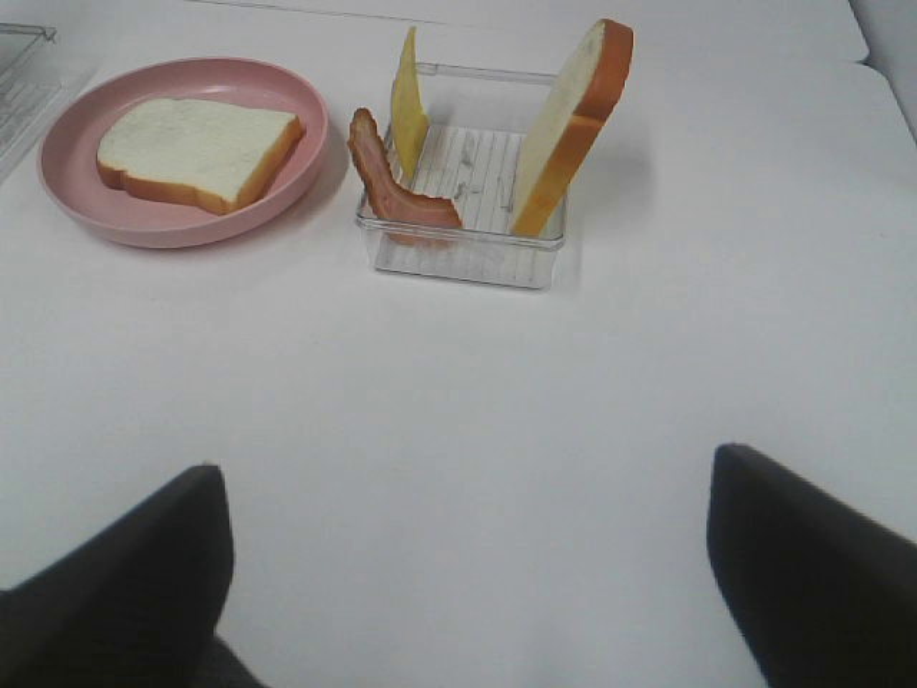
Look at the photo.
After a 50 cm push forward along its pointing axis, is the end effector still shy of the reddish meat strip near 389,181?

No.

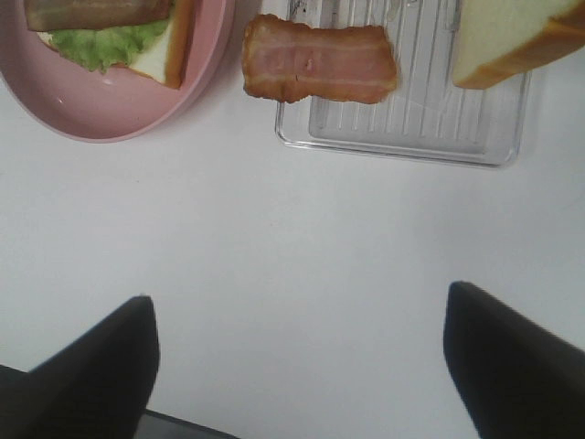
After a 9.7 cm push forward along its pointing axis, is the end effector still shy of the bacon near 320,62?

Yes.

